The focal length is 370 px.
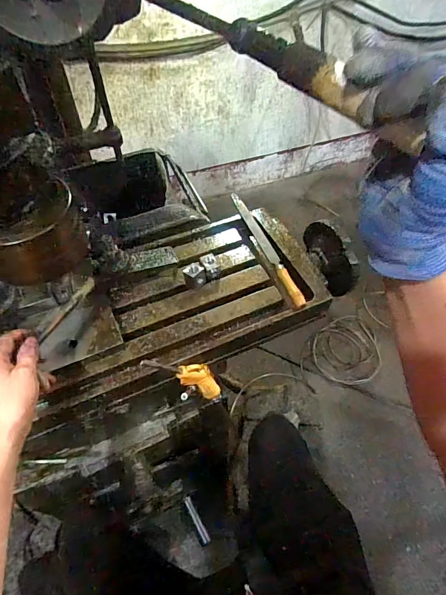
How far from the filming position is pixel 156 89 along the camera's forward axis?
1516 mm

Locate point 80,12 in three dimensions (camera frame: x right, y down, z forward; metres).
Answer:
(-0.093, -0.186, 0.239)

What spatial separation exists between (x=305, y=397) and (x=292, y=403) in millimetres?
78

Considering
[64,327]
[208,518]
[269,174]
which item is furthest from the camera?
[269,174]

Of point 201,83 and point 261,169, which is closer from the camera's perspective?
point 201,83

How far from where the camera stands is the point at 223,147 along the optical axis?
1.851 metres

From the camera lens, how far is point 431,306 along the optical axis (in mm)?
247

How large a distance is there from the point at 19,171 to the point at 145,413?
440 mm

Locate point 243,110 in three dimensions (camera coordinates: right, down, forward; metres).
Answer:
(0.097, -0.893, 1.743)

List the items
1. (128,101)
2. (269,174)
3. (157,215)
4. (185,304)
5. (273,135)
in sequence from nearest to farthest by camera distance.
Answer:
(185,304) < (157,215) < (128,101) < (273,135) < (269,174)

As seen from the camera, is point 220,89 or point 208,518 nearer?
point 208,518

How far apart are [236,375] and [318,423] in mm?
355

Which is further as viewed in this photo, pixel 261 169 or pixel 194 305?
pixel 261 169

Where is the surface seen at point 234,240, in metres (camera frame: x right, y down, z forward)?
(0.020, -0.103, 0.662)

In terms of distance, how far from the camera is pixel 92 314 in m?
0.529

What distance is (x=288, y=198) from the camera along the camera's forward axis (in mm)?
2197

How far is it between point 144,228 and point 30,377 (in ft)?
1.134

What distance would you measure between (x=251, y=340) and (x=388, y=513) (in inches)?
38.19

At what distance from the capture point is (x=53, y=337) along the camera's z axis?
20.32 inches

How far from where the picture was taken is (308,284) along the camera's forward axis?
1.983 feet

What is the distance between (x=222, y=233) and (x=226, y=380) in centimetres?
84.5

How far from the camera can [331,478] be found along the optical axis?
122.3 centimetres

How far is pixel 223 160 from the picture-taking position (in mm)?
1912
